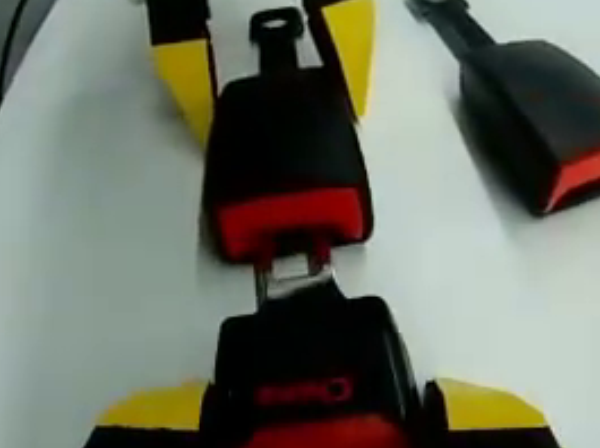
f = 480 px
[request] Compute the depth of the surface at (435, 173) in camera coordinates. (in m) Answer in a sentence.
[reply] Relative to the camera, the surface at (435, 173) sits at a depth of 0.171 meters.
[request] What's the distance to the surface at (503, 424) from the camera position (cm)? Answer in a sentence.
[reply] Along the camera's viewing axis, the surface at (503, 424) is 8.7 centimeters out.
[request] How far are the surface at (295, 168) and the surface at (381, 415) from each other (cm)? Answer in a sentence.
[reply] The direct distance between the surface at (295, 168) and the surface at (381, 415) works out to 7.5 centimeters.
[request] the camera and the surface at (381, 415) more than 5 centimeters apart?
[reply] yes
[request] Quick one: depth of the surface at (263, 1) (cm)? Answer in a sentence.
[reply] Looking through the camera, the surface at (263, 1) is about 25.3 centimeters away.
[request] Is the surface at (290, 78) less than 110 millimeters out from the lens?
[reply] no
